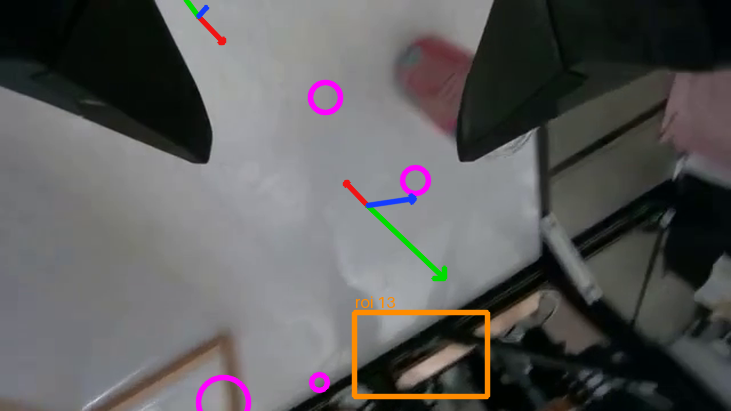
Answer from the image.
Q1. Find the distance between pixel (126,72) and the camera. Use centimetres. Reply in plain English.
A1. 7.6 centimeters, roughly.

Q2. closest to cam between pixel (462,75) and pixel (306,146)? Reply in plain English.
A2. Pixel (462,75) is nearer the lens.

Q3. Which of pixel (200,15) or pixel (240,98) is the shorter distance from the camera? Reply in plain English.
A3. Looks like pixel (200,15).

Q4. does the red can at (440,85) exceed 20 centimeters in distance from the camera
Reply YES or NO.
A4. YES.

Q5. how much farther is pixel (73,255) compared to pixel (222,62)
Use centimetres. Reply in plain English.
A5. 4.6 centimeters behind.

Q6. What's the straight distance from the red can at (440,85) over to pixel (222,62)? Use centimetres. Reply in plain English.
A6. Roughly 16.7 centimeters in a straight line.

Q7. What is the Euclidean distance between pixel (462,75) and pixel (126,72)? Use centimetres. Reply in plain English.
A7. 23.5 centimeters or so.

